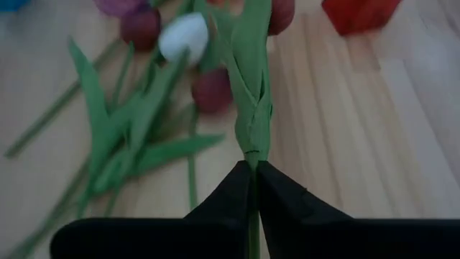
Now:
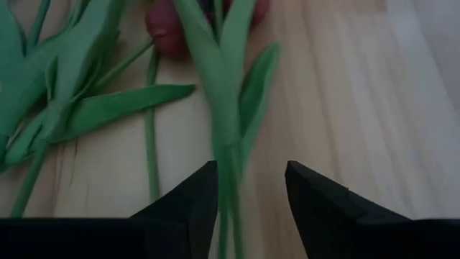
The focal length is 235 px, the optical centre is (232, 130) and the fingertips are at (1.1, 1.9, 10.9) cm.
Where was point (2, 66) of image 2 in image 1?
[94, 123]
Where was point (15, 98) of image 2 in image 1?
[102, 145]
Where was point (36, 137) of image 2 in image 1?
[115, 172]
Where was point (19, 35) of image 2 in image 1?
[106, 102]
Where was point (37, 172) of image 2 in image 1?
[115, 197]
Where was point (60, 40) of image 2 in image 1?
[132, 107]
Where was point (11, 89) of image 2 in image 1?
[100, 138]
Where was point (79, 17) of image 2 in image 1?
[146, 91]
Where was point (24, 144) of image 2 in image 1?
[106, 177]
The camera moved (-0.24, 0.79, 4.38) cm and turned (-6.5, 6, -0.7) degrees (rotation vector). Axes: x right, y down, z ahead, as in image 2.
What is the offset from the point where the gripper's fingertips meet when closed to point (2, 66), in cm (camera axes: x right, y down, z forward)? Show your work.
Same point in image 1: (94, 123)
Lens distortion: small
Without the rotation = (94, 123) rotated by (6.5, -6, 0.7) degrees = (57, 93)
Disparity in x = 57 - 2 = 55 px
Pixels from centre = 57 - 232 = -175 px
Depth = (focal length · move right - pixels from centre · move ahead) / disparity = (235 · (-0.24) - (-175) · 4.38) / 55 = (-56.4 - (-766.5)) / 55 = 710.1 / 55 = 12.9 cm
Right of the camera ≈ -12.8 cm
Down from the camera ≈ -3.5 cm
From the fingertips = (right, down, depth) - fingertips = (-12.8, -3.5, 12.9) - (1.1, 1.9, 10.9) = (-13.9, -5.4, 2.0) cm
Between the fingers? no
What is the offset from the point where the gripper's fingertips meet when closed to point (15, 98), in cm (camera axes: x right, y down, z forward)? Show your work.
Same point in image 1: (102, 145)
Lens distortion: small
Without the rotation = (102, 145) rotated by (6.5, -6, 0.7) degrees = (68, 117)
Disparity in x = 68 - 15 = 53 px
Pixels from centre = 68 - 232 = -164 px
Depth = (focal length · move right - pixels from centre · move ahead) / disparity = (235 · (-0.24) - (-164) · 4.38) / 53 = (-56.4 - (-718.32)) / 53 = 661.92 / 53 = 12.5 cm
Right of the camera ≈ -11.7 cm
Down from the camera ≈ -1.7 cm
From the fingertips = (right, down, depth) - fingertips = (-11.7, -1.7, 12.5) - (1.1, 1.9, 10.9) = (-12.8, -3.6, 1.6) cm
Between the fingers? no
